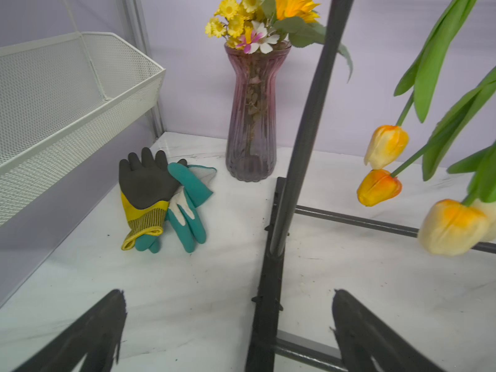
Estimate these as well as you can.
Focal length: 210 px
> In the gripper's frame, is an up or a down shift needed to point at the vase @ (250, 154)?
down
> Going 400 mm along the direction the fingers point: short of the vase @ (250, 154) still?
no
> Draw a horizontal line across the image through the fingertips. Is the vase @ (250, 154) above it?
yes
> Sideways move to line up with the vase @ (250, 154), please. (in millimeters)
37 mm to the right
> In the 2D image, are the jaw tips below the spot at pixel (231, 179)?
yes
